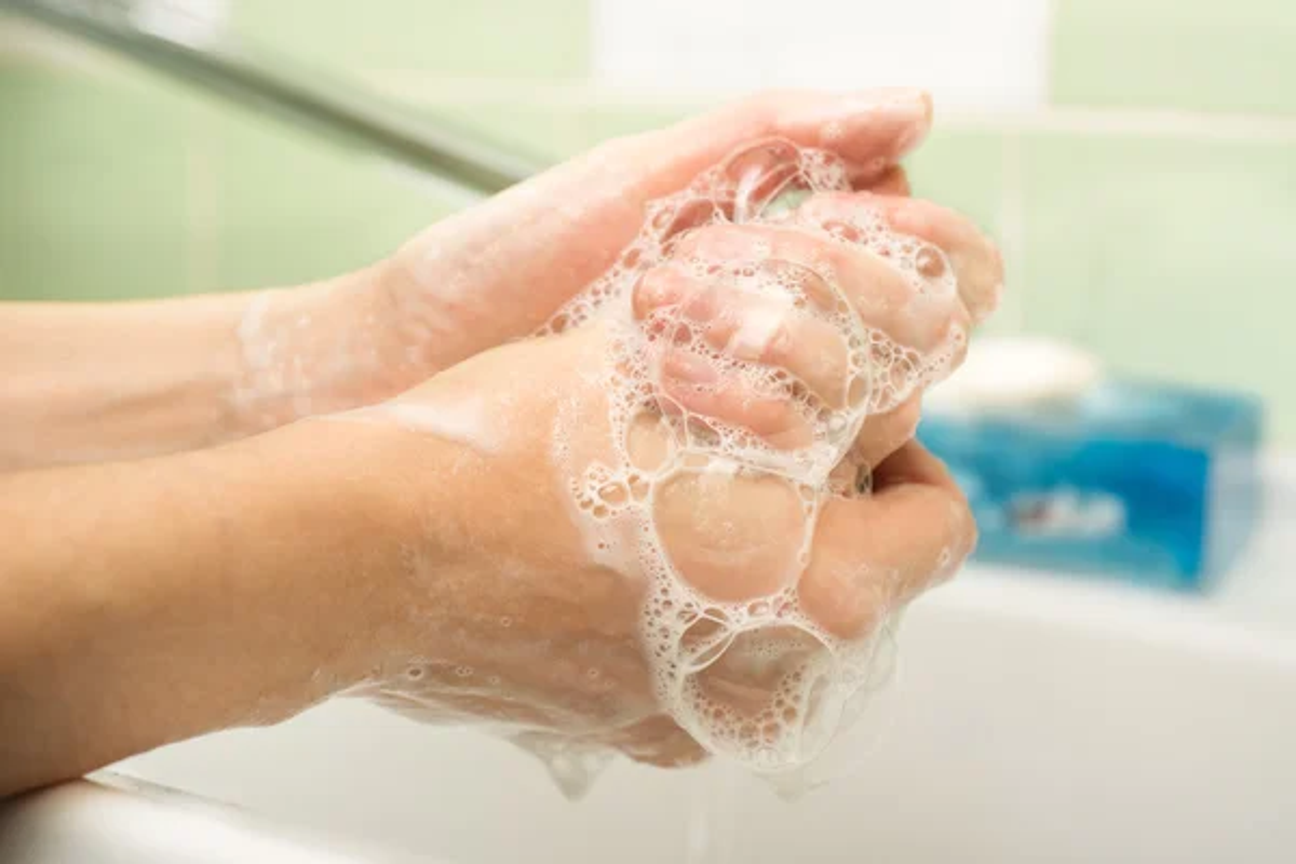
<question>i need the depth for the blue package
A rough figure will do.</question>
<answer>Roughly 1146 mm</answer>
